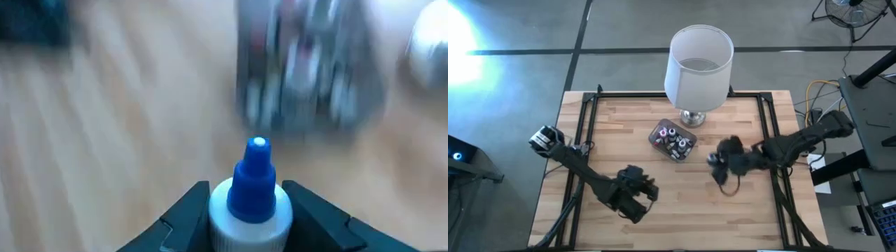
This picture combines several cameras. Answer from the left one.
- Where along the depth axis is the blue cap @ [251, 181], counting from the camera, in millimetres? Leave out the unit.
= 80
